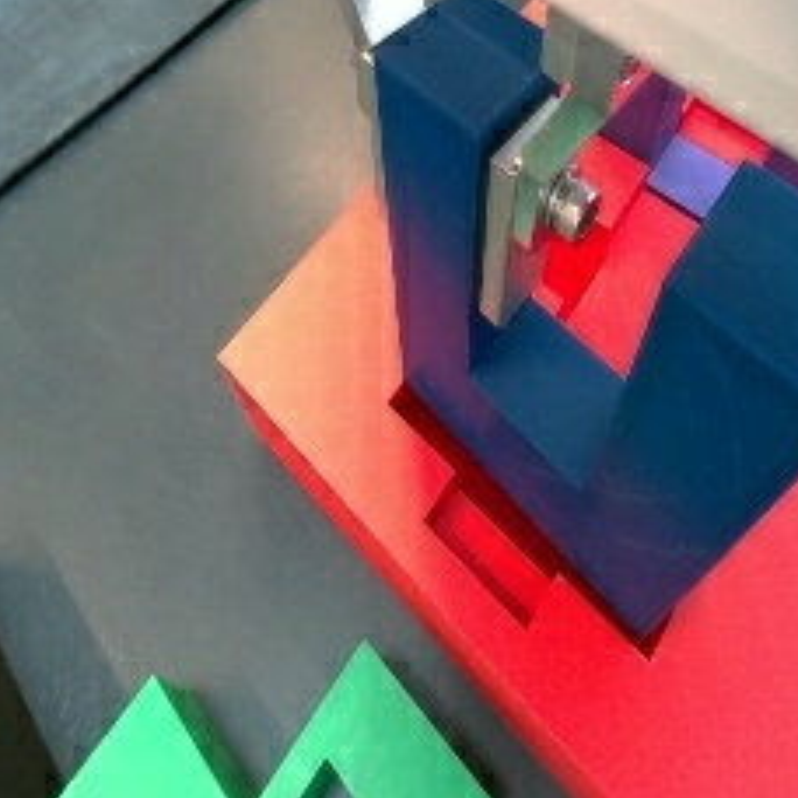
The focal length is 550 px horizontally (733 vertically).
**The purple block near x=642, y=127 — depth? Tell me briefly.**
Somewhere near 23.2 centimetres.

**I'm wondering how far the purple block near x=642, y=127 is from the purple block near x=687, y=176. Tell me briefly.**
About 3.4 centimetres, straight-line.

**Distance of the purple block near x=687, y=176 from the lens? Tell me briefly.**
24.9 centimetres, roughly.

